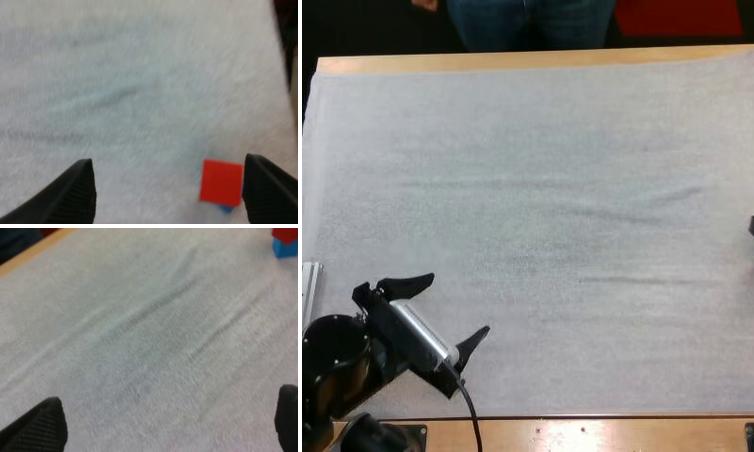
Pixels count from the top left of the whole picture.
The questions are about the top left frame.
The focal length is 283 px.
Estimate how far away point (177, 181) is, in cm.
36.7
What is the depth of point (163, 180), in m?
0.369
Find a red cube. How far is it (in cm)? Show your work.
Position in the image: (222, 182)
Opposite edges: (219, 204), (224, 162)
Size in the image = sqrt((224 - 219)^2 + (204 - 162)^2) = 42 px
Physical size ≈ 4.2 cm
Distance from the camera = focal length * physical size / size in the image = 283 * 4.2 / 42 = 28.3 cm
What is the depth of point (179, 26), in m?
0.433
